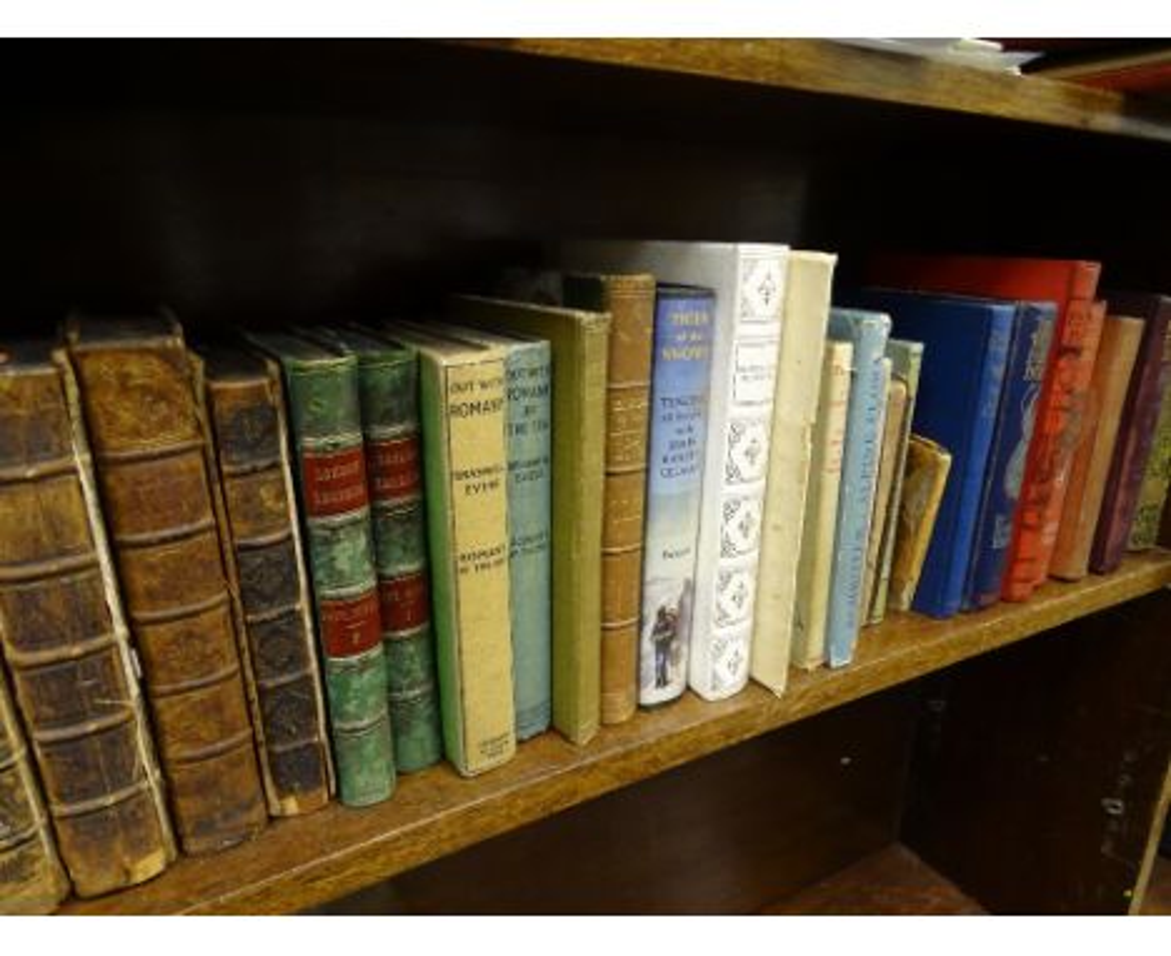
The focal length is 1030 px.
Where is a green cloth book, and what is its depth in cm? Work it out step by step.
Pixel: (566, 486)
Opposite edges: (551, 306), (591, 737)
Apparent size = sqrt((591 - 551)^2 + (737 - 306)^2) = 433 px
Actual size ≈ 20.4 cm
Distance = focal length * actual size / apparent size = 1030 * 20.4 / 433 = 48.5 cm
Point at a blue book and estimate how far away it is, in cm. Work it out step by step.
Pixel: (674, 489)
Opposite edges: (654, 704), (689, 289)
Apparent size = sqrt((689 - 654)^2 + (704 - 289)^2) = 416 px
Actual size ≈ 20.9 cm
Distance = focal length * actual size / apparent size = 1030 * 20.9 / 416 = 51.7 cm
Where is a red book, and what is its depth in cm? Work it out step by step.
Pixel: (1054, 384)
Opposite edges: (997, 256), (1044, 579)
Apparent size = sqrt((1044 - 997)^2 + (579 - 256)^2) = 326 px
Actual size ≈ 19.8 cm
Distance = focal length * actual size / apparent size = 1030 * 19.8 / 326 = 62.6 cm
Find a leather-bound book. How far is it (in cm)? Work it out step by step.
Pixel: (171, 571)
Opposite edges: (121, 321), (226, 842)
Apparent size = sqrt((226 - 121)^2 + (842 - 321)^2) = 531 px
Actual size ≈ 21.5 cm
Distance = focal length * actual size / apparent size = 1030 * 21.5 / 531 = 41.7 cm
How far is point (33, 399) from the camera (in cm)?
38.3
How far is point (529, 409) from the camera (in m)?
0.477
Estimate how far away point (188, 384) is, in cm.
40.4
